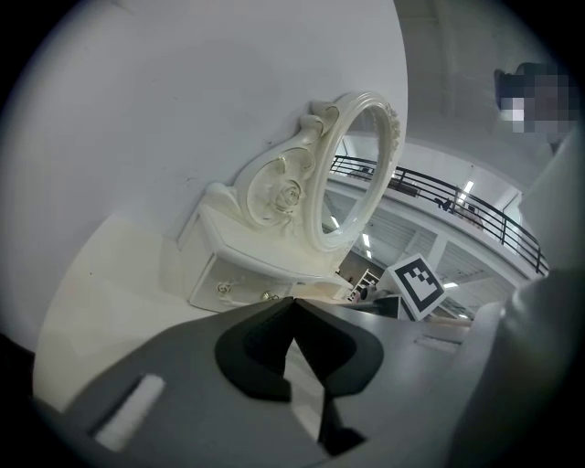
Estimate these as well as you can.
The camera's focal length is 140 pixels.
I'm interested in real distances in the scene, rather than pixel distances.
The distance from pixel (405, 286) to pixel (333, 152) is 303 mm.
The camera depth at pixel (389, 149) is 538 mm.
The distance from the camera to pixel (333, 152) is 289 mm.
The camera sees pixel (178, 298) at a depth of 121 mm.
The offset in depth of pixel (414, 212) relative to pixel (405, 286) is 2187 mm.
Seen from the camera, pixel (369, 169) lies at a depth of 3301 mm.
